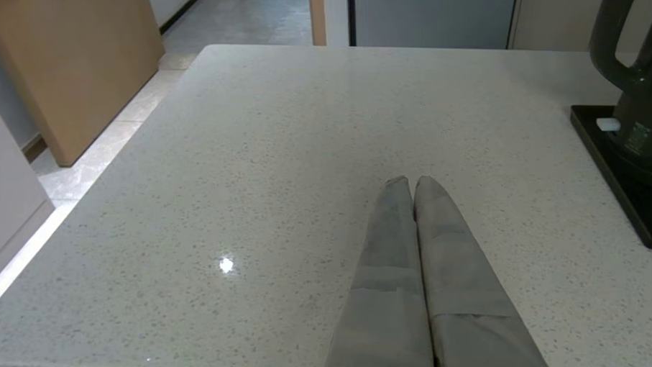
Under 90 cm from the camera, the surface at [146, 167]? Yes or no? yes
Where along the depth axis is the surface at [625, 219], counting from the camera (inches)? 17
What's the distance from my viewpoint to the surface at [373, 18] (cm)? 195
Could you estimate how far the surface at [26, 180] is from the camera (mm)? 1827
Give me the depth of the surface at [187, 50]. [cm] 343
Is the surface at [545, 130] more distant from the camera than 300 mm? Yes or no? yes
